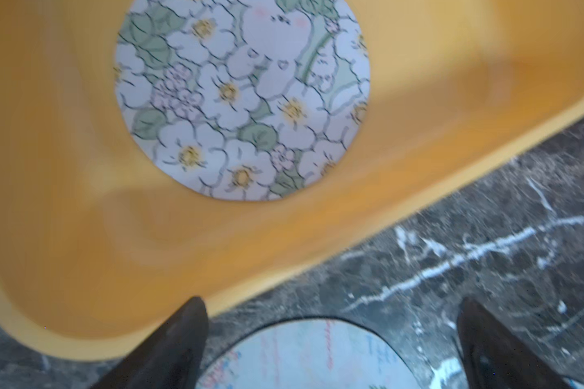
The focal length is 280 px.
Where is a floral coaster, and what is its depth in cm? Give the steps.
Position in the image: (242, 60)
Edges: (114, 70), (369, 76)
Size in pixels = √((369 - 114)² + (76 - 70)²) = 255 px
True size ≈ 17.7 cm
Depth = focal length · true size / size in pixels = 280 · 17.7 / 255 = 19.4 cm
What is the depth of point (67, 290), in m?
0.129
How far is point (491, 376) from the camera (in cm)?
8.0
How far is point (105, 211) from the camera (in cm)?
17.1
